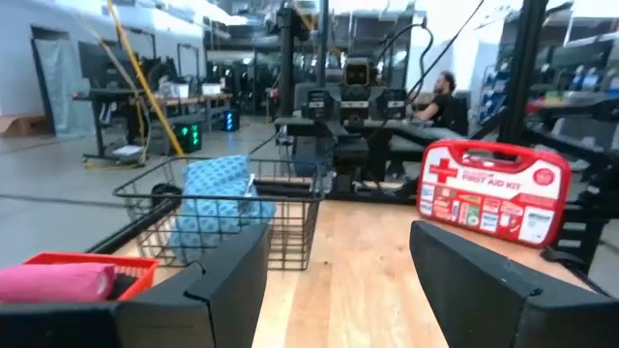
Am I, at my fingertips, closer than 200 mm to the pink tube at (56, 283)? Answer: No
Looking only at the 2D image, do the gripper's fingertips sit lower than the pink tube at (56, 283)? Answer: No
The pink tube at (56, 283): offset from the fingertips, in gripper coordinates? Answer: 268 mm to the left; 152 mm down; 159 mm forward
